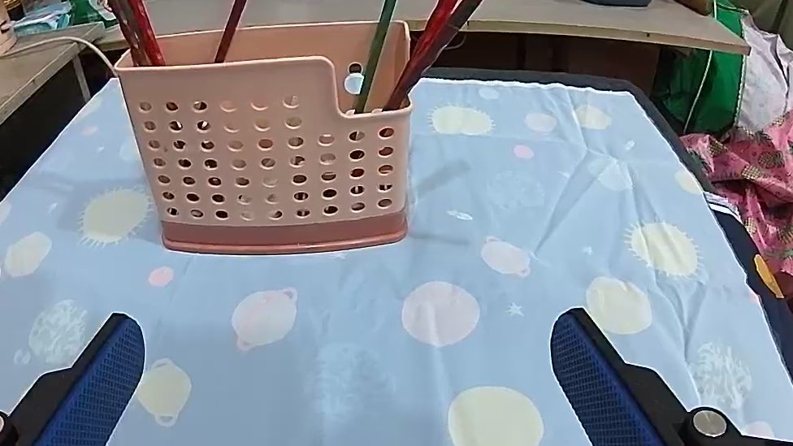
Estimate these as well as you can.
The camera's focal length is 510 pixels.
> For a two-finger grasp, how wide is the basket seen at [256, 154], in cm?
17.8 cm
